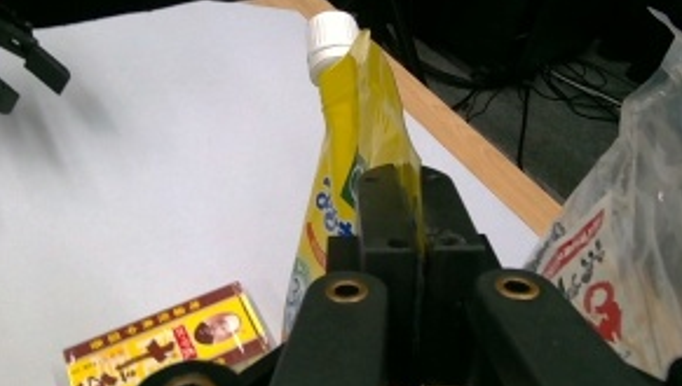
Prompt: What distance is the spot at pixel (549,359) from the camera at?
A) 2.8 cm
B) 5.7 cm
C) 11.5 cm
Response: B

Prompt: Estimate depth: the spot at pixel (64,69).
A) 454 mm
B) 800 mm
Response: A

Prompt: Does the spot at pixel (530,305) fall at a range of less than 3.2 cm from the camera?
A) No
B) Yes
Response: A

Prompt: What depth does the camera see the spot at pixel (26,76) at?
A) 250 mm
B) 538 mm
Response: B

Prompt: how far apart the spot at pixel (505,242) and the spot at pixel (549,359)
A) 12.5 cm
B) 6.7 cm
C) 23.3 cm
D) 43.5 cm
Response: D

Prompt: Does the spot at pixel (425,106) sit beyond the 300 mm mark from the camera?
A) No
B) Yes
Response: B

